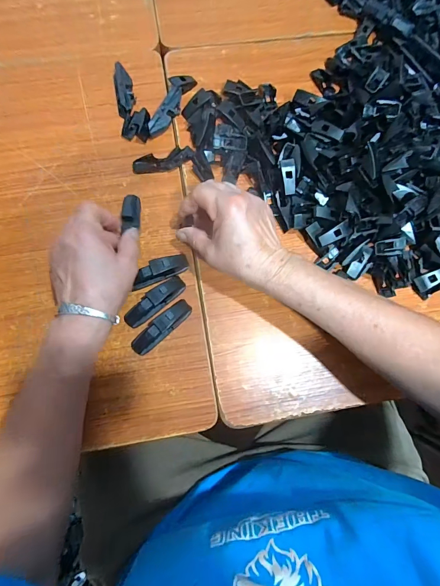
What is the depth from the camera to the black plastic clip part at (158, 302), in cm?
37.5
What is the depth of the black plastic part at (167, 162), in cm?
42.3
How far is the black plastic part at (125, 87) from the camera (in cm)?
43.9
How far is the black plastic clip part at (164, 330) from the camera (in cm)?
36.8
